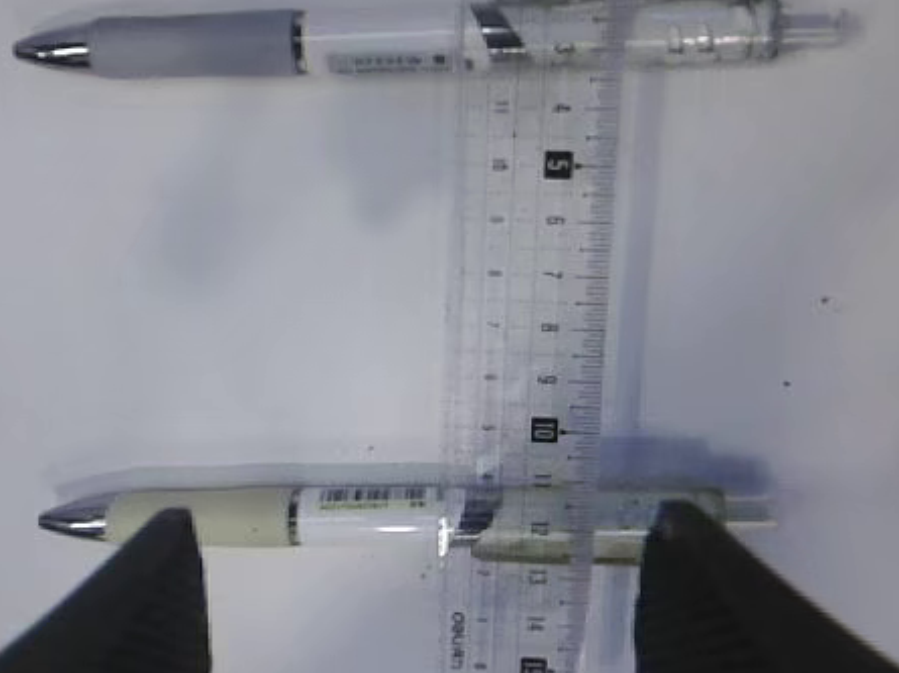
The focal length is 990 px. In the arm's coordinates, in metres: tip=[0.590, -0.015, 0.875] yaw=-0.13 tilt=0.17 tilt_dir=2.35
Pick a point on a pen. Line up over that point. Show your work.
Pen: pixel (708, 15)
Spot straight below the gripper: (460, 332)
Error right in the picture ~ 0.042 m
Error up in the picture ~ 0.059 m
Picture right, in the arm's axes = (cos(yaw), sin(yaw)) = (cos(-0.13), sin(-0.13)) = (0.992, -0.130)
Picture up, in the arm's axes = (-sin(yaw), cos(yaw)) = (0.130, 0.992)
Move = error right * picture right + error up * picture up = 0.042 * (0.992, -0.130) + 0.059 * (0.130, 0.992) = (0.049, 0.053) m
Goal = tip + move = (0.590, -0.015) + (0.049, 0.053) = (0.639, 0.038) m
Length of the move = sqrt(0.049**2 + 0.053**2) = 0.072 m
Already lined up (within 0.02 m)? 0.072 >= 0.02, so no
